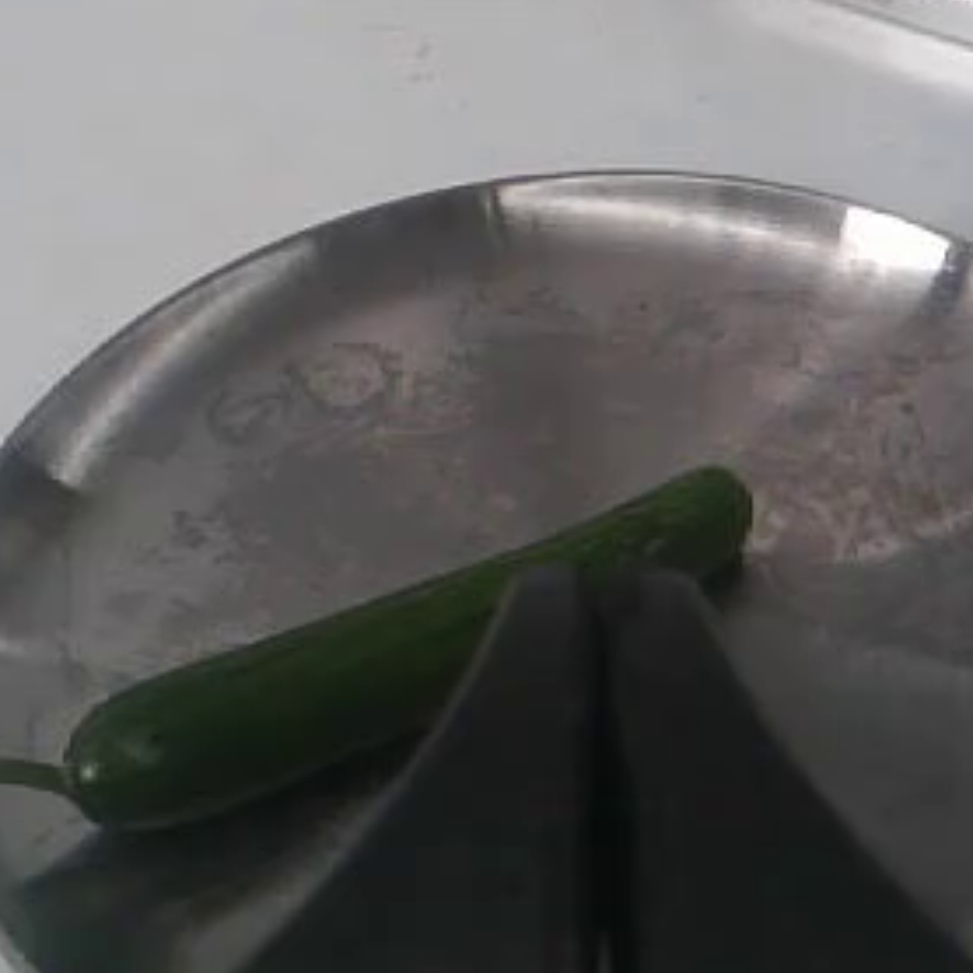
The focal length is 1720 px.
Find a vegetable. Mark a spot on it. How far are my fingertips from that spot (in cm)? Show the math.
Where the fingertips would meet: at (602, 696), depth ≈ 12.0 cm
Vegetable: at (229, 726), depth ≈ 29.7 cm
Ahead = object depth − fingertip depth = 29.7 − 12.0 = 17.7 cm
Right of the fingertips ≈ -6.2 cm
Down from the fingertips ≈ 5.2 cm
Distance = √(ahead² + right² + down²) = √(17.7² + (-6.2)² + 5.2²) = 19.5 cm
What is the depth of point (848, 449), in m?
0.371
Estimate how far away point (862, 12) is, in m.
0.545
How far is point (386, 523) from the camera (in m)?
0.358
